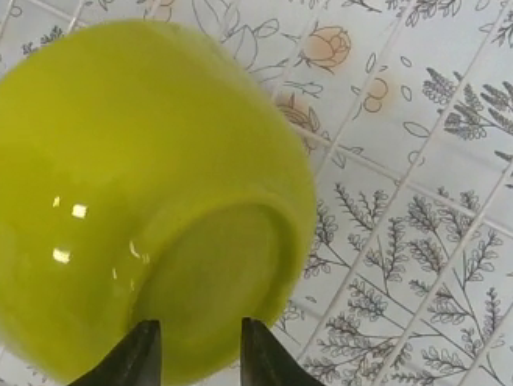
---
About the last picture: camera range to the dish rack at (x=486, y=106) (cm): 25
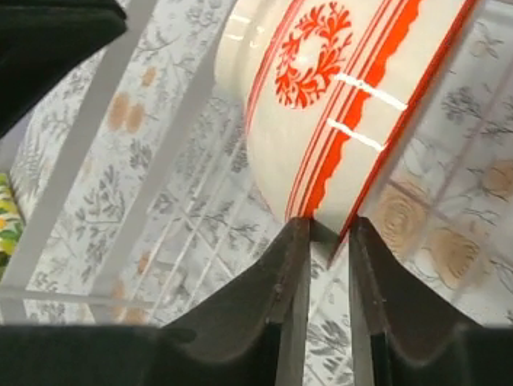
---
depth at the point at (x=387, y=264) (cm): 11
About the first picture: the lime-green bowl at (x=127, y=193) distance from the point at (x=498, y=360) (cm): 19
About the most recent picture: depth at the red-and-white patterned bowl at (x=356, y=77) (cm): 14
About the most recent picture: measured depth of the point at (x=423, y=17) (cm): 13
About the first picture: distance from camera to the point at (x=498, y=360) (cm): 25
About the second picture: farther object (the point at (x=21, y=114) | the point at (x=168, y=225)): point at (x=168, y=225)
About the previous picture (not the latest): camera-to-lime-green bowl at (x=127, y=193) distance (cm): 13
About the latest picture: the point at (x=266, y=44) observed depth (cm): 16
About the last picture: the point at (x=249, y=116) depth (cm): 17
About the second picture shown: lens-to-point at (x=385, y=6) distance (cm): 13
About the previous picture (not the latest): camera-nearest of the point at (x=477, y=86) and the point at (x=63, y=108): point at (x=63, y=108)
